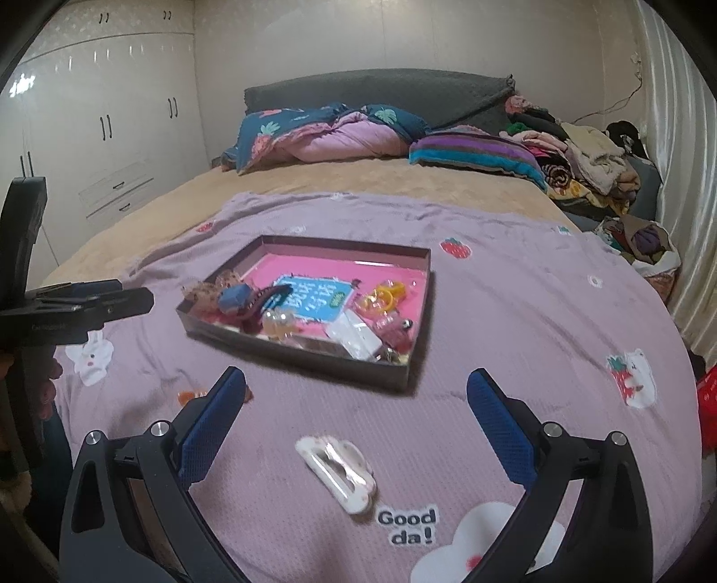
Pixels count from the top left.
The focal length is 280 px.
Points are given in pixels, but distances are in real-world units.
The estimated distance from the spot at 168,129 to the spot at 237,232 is 247.8 centimetres.
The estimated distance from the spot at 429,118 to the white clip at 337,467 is 207.8 centimetres.
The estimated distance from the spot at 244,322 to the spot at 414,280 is 24.7 centimetres.
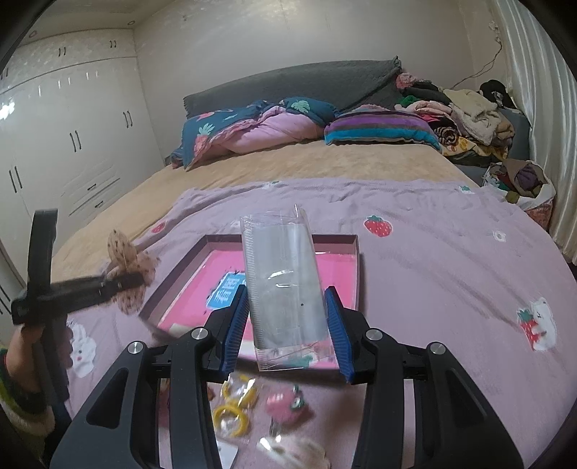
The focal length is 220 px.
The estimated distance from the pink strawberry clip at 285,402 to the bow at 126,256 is 24.6 centimetres.
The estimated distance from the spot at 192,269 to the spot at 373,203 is 42.2 centimetres.
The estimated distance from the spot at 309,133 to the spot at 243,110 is 45.5 centimetres.
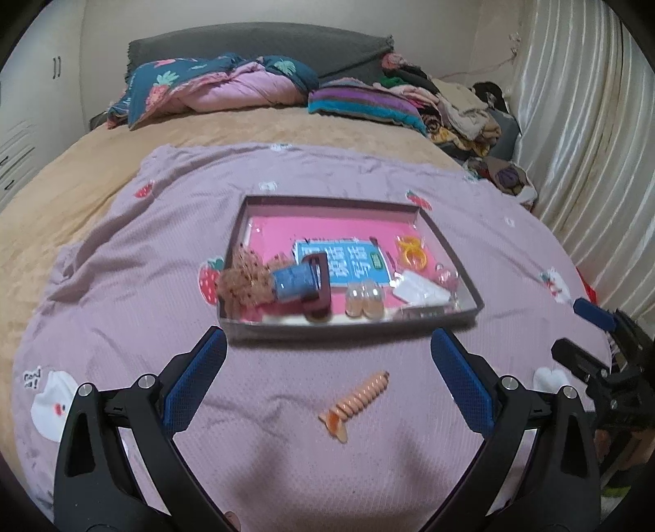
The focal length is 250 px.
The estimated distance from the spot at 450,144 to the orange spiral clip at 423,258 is 158.1 centimetres.
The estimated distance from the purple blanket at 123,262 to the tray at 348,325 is 30.6 centimetres.
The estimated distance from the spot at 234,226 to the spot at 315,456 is 28.0 centimetres.
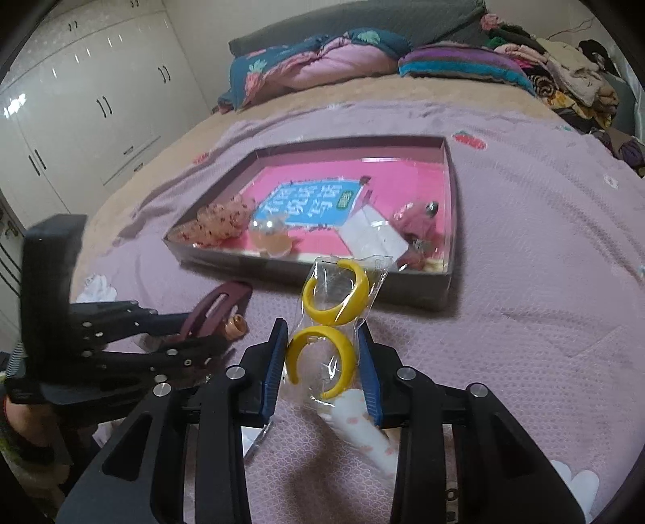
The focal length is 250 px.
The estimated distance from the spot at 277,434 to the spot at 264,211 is 24.4 centimetres.
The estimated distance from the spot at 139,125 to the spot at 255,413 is 269.2 centimetres.
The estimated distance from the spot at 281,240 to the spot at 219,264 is 7.0 centimetres.
